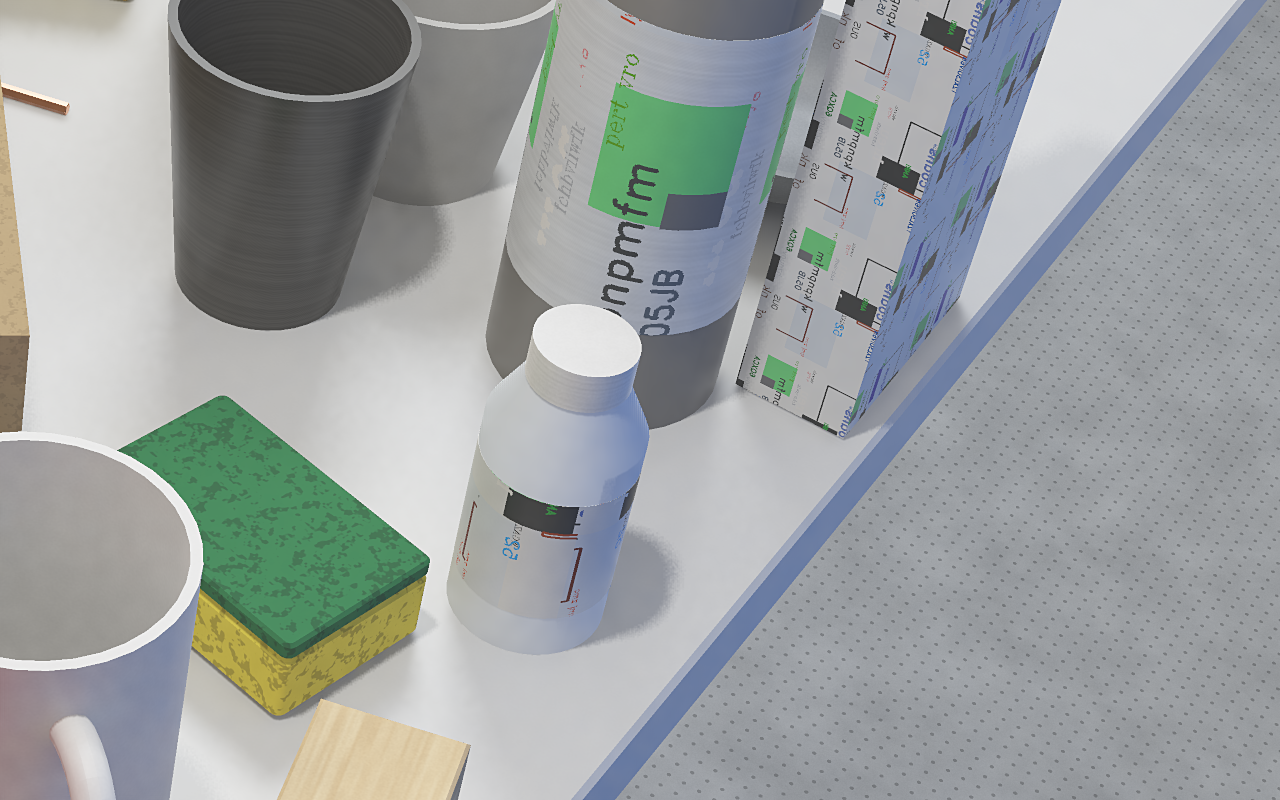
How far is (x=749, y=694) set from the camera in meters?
1.958

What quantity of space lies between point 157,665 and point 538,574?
6.51 inches

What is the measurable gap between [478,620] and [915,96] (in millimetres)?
198

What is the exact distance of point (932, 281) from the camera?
3.224ft

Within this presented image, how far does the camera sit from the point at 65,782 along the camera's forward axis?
2.353 ft

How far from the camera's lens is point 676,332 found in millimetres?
932

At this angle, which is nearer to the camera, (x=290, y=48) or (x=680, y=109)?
(x=680, y=109)

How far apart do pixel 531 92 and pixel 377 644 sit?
0.943ft

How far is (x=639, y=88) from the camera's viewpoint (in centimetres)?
87.1

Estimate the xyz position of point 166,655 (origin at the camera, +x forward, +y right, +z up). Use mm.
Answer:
(713, -111, -60)

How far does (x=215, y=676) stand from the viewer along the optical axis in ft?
2.772

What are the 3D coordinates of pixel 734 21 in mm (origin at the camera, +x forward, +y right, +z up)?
(854, 26, 106)

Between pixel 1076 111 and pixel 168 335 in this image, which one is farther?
pixel 1076 111

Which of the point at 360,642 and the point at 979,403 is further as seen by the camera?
the point at 979,403

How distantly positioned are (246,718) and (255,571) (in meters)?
0.040

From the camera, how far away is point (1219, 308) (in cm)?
236.8

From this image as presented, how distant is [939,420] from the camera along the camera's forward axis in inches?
86.64
